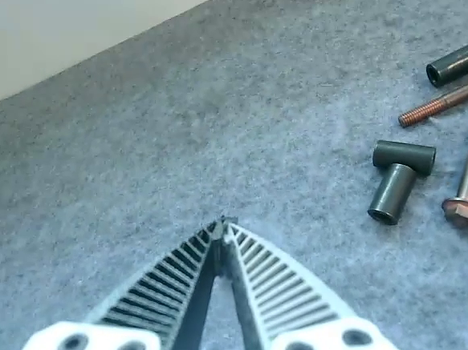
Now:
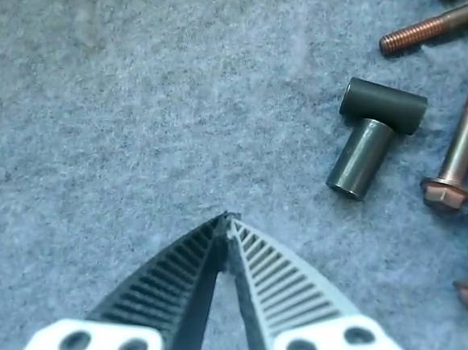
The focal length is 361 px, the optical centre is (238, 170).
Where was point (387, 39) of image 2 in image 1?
[403, 116]
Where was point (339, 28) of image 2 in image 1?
[368, 114]
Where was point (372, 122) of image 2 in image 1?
[396, 165]
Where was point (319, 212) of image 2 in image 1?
[365, 237]
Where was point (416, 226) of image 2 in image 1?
[446, 241]
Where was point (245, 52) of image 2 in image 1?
[303, 135]
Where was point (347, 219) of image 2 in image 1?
[388, 241]
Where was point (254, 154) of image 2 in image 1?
[313, 199]
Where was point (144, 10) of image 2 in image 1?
[235, 118]
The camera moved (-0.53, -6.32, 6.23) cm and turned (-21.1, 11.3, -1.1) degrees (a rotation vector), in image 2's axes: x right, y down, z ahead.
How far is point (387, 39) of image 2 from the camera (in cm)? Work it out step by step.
Match in image 1: (403, 116)
Lens distortion: small
With the camera's turn undone = (403, 116) rotated by (21.1, -11.3, 1.1) degrees = (340, -23)
Shift in y = -23 - 39 = -62 px
Pixels from centre = -23 - 170 = -193 px
Depth = (focal length * move down - pixels from centre * move ahead) / shift = (361 * (-6.32) - (-193) * 6.23) / (-62) = (-2281.52 - (-1202.39)) / (-62) = -1079.13 / (-62) = 17.4 cm
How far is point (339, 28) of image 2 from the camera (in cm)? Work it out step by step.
Match in image 1: (368, 114)
Lens distortion: small
With the camera's turn undone = (368, 114) rotated by (21.1, -11.3, 1.1) degrees = (305, -28)
Shift in y = -28 - 28 = -56 px
Pixels from centre = -28 - 170 = -198 px
Depth = (focal length * move down - pixels from centre * move ahead) / shift = (361 * (-6.32) - (-198) * 6.23) / (-56) = (-2281.52 - (-1233.54)) / (-56) = -1047.98 / (-56) = 18.7 cm
